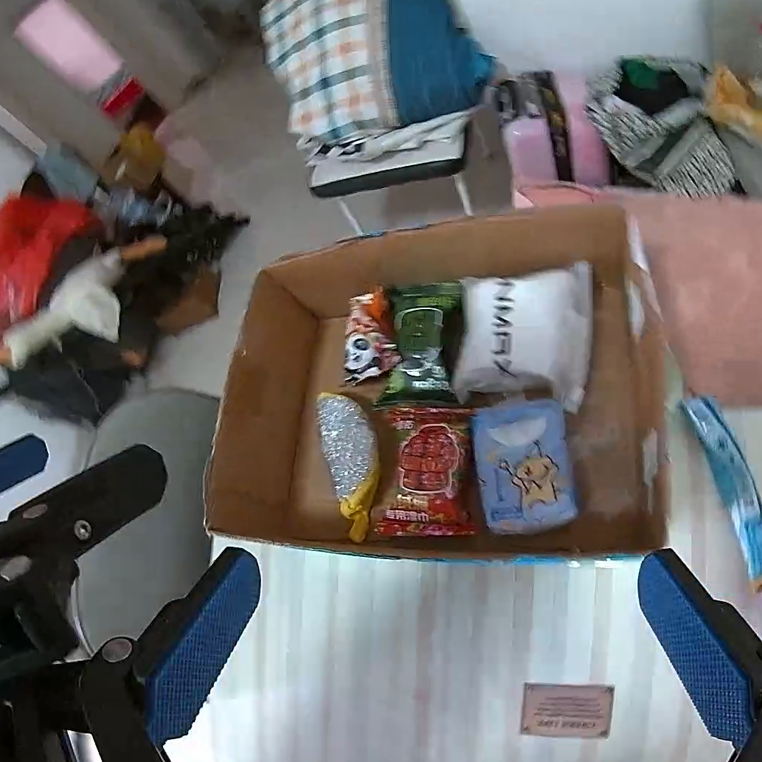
Q1. Across the image, toward the box at (268, 487), which way does the blue packet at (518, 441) need to go? Left or right?
A1. left

Q2. Is the blue packet slimmer than 0.03 metres? (Y/N)
A2. N

Q3. In terms of the image's left and right, which way does the white bag at (527, 327) go to reach the box at (268, 487)?
A3. left

Q4. In this photo, which way must the box at (268, 487) travel vertically to reach the white bag at (527, 327): up or down?
A4. up

